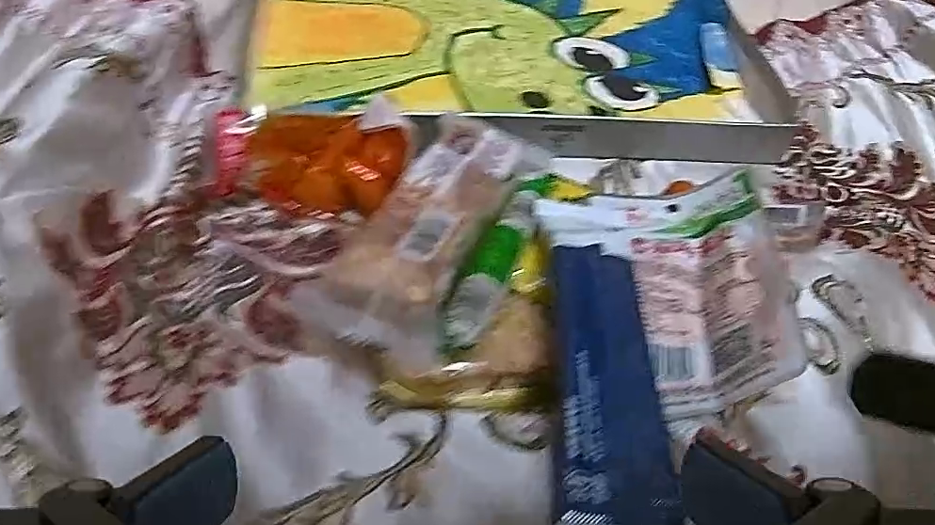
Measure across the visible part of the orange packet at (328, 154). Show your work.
Physical size ≈ 4.9 cm
Edge pixels: (326, 215), (330, 114)
Apparent size = √((330 − 326)² + (215 − 114)²) = 101 px
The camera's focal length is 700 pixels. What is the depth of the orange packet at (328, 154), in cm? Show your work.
Depth = focal length × physical size ÷ apparent size = 700 × 4.9 ÷ 101 = 34.0 cm
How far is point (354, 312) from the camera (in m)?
0.241
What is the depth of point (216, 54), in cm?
43.5
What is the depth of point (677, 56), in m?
0.483
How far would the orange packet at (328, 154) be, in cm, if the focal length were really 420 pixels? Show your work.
Depth = focal length × physical size ÷ apparent size = 420 × 4.9 ÷ 101 = 20.4 cm
